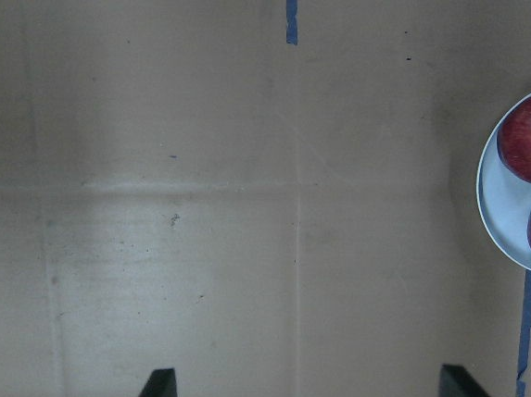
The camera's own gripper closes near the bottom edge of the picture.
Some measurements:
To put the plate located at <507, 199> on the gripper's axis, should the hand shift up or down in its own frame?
up
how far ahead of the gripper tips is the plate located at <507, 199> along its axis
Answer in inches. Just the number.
10.1
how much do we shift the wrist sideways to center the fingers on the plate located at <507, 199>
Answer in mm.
207 to the right
